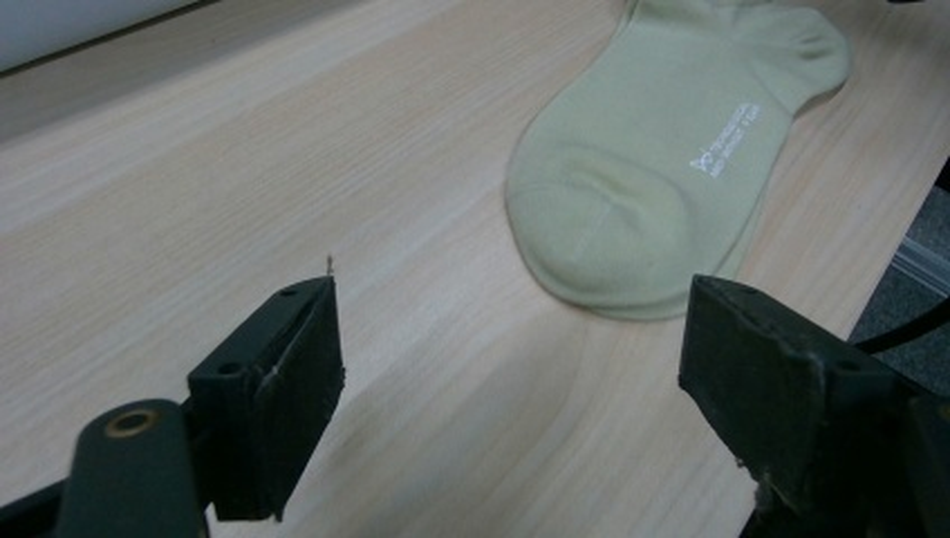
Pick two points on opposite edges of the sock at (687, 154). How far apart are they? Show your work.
Physical size ≈ 8.1 cm
Opposite edges: (569, 87), (760, 196)
Size in the image = √((760 - 569)² + (196 - 87)²) = 220 px
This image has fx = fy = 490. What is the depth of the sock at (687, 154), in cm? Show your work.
Depth = focal length · physical size / size in the image = 490 · 8.1 / 220 = 18.0 cm
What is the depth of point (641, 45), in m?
0.21
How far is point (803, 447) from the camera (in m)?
0.06
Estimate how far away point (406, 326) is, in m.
0.13
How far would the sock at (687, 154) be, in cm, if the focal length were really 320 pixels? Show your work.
Depth = focal length · physical size / size in the image = 320 · 8.1 / 220 = 11.8 cm
